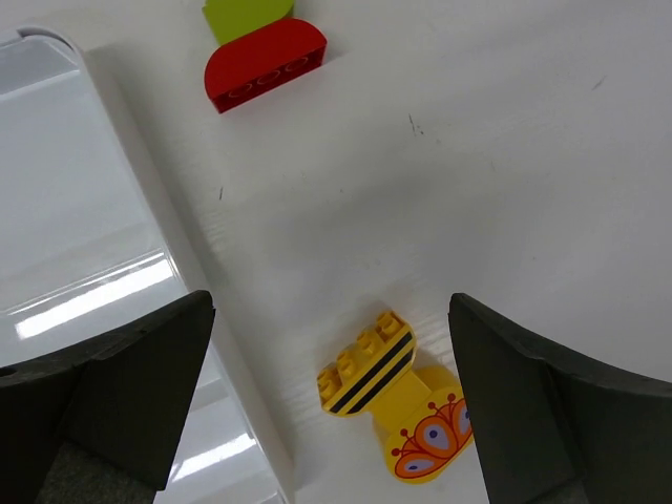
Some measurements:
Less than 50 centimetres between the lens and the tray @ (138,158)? yes
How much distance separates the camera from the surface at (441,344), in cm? That's 25.2 centimetres.
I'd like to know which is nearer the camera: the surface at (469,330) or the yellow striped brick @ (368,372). Pretty sure it's the surface at (469,330).
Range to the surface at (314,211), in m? That's 0.235 metres.
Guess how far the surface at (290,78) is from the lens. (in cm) Its depth is about 22.3 centimetres.
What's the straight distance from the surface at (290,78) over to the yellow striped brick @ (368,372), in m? About 0.163 metres.
